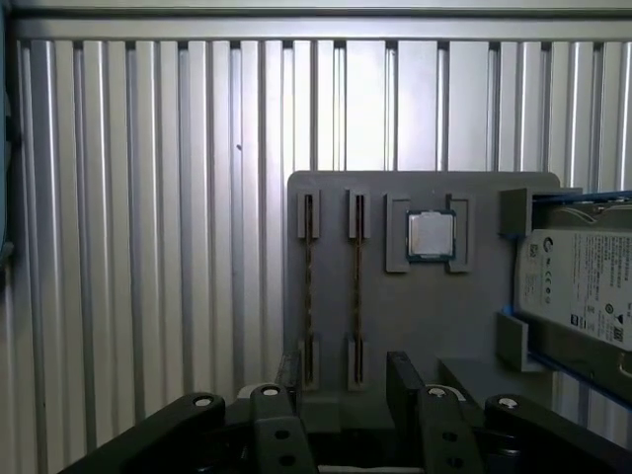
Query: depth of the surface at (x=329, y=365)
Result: 30.0 centimetres
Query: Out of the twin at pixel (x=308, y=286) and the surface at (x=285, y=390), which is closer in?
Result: The surface at (x=285, y=390)
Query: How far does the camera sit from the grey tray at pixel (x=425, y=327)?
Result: 29.8 centimetres
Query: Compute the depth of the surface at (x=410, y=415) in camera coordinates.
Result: 11.4 centimetres
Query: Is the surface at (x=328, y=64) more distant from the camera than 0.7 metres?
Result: No
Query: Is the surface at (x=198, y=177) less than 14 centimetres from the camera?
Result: No
